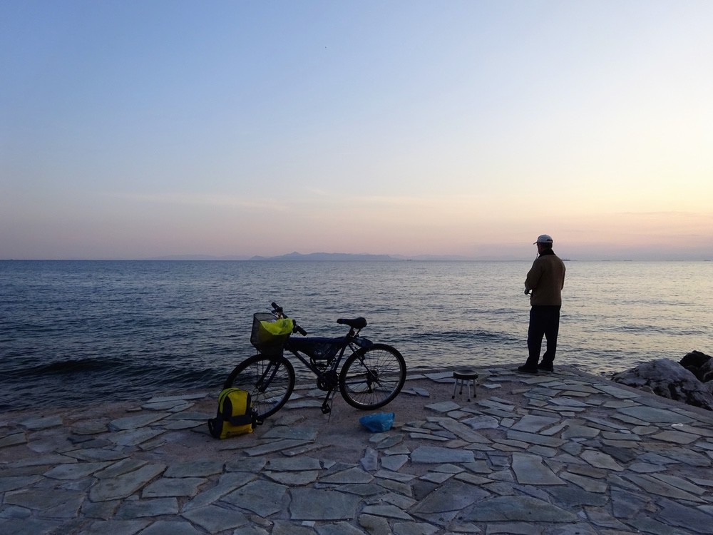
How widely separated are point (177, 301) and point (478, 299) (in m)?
24.1

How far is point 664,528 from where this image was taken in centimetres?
350

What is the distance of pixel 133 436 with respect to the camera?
5410 mm

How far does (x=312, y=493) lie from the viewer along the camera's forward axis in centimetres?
403

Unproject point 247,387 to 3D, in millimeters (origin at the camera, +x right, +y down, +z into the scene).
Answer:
(-1393, 1539, 6043)

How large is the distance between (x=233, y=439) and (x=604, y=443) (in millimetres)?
4128

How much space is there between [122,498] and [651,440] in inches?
215

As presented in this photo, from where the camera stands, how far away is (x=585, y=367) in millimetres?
15898

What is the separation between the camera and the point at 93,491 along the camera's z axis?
4.04 m

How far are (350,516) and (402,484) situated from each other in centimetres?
75

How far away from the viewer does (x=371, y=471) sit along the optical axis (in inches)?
177

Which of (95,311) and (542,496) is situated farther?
(95,311)

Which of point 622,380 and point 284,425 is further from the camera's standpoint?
point 622,380

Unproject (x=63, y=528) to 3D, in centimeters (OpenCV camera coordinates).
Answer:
(-214, 190, 343)

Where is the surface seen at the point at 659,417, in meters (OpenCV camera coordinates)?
(3.91, 1.94, 6.10)

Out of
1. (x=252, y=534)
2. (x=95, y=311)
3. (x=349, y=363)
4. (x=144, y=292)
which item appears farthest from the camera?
(x=144, y=292)

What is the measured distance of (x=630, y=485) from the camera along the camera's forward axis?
4.22 m

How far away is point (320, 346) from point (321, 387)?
1.98 ft

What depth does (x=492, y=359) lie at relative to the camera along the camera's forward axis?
16000 millimetres

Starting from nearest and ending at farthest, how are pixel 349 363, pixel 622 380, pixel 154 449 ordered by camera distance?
pixel 154 449 → pixel 349 363 → pixel 622 380

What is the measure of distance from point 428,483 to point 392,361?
230 cm

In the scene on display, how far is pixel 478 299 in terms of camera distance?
129 ft

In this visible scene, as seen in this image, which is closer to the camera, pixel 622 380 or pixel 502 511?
pixel 502 511
